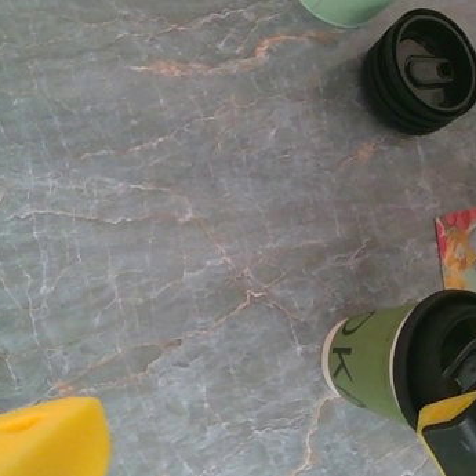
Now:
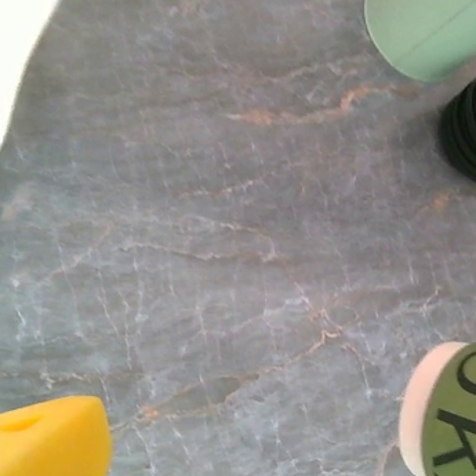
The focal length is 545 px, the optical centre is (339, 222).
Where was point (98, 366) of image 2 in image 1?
[0, 344]
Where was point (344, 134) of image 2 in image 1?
[260, 85]
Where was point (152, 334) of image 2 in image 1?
[60, 306]
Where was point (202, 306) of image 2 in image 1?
[114, 274]
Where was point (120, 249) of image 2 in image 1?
[16, 217]
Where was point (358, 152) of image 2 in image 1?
[276, 103]
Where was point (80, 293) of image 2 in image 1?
out of view
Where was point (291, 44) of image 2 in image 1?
out of view
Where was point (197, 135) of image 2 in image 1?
[97, 90]
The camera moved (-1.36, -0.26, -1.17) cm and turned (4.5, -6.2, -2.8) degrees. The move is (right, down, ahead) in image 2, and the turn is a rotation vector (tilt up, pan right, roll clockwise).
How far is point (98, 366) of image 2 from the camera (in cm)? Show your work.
Same point in image 1: (0, 344)
Lens distortion: small
Corrected for the turn = (0, 344) rotated by (-4.5, 6.2, 2.8) degrees = (65, 366)
Shift in x = 65 - 98 = -33 px
Pixels from centre = 65 - 339 = -274 px
Depth = (focal length * move right - pixels from centre * move ahead) / shift = (545 * (-1.36) - (-274) * (-1.17)) / (-33) = (-741.2 - 320.58) / (-33) = -1061.78 / (-33) = 32.2 cm
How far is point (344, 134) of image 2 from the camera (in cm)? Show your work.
Same point in image 1: (260, 85)
Lens distortion: small
Corrected for the turn = (260, 85) rotated by (-4.5, 6.2, 2.8) degrees = (326, 129)
Shift in x = 326 - 344 = -18 px
Pixels from centre = 326 - 339 = -13 px
Depth = (focal length * move right - pixels from centre * move ahead) / shift = (545 * (-1.36) - (-13) * (-1.17)) / (-18) = (-741.2 - 15.21) / (-18) = -756.41 / (-18) = 42.0 cm
